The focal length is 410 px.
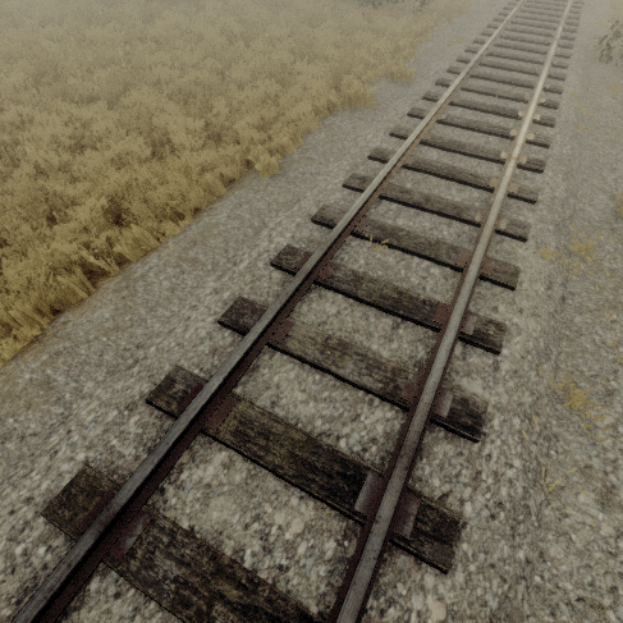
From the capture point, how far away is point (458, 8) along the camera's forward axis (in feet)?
49.4

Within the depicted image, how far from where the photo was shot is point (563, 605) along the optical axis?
9.04ft

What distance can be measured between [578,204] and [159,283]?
19.7 ft

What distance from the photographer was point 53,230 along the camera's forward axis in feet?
17.6

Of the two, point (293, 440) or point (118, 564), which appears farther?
point (293, 440)

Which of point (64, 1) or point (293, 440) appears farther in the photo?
point (64, 1)

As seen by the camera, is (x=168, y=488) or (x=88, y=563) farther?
(x=168, y=488)

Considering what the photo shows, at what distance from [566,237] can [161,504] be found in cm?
561

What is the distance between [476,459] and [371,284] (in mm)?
1954

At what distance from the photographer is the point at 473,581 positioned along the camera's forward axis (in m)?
2.68

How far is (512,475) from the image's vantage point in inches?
126

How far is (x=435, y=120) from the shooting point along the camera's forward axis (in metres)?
7.42

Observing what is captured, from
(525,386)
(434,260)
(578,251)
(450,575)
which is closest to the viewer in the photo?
(450,575)

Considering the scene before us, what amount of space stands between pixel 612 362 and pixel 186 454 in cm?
407

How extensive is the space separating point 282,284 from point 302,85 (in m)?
7.49

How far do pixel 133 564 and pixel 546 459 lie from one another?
10.4 ft

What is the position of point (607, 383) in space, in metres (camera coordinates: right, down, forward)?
(2.77, 0.67, 3.98)

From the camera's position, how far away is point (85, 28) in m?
10.7

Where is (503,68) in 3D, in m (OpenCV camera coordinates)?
(4.58, -5.83, 9.84)

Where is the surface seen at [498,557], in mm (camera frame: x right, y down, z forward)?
(1235, 1629, 2812)

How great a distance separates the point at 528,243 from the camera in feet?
16.9

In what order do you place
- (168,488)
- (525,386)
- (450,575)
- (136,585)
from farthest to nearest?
(525,386)
(168,488)
(450,575)
(136,585)

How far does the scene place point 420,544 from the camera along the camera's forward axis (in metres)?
2.74
